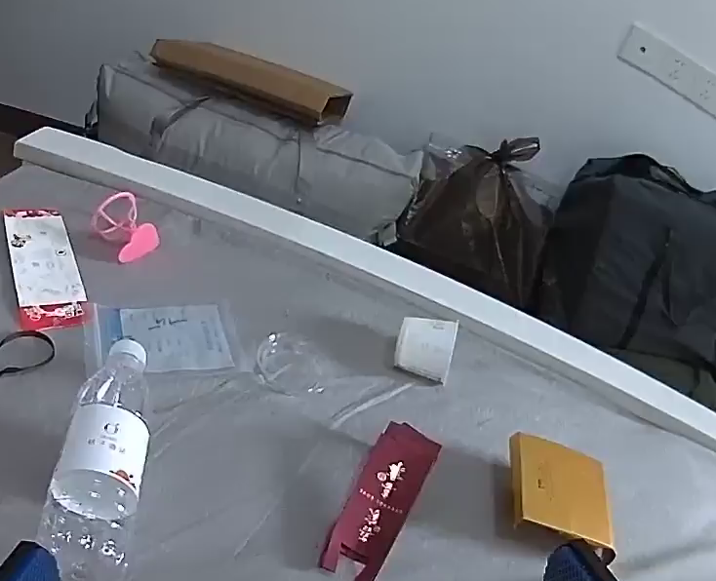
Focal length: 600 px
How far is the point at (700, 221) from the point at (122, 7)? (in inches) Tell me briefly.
A string stretched from the point at (700, 221) to the point at (122, 7) would measure 56.6 inches.

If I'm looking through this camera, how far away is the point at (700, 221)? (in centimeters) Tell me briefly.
The camera is separated from the point at (700, 221) by 108.5 centimeters.

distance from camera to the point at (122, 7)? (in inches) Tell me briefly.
The range from the camera to the point at (122, 7) is 53.5 inches.

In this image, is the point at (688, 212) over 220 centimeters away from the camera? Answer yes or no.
No.

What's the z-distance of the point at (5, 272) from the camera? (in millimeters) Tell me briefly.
Looking through the camera, the point at (5, 272) is about 542 millimeters away.

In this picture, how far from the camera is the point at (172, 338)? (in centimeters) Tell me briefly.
Along the camera's viewing axis, the point at (172, 338) is 55.0 centimeters out.

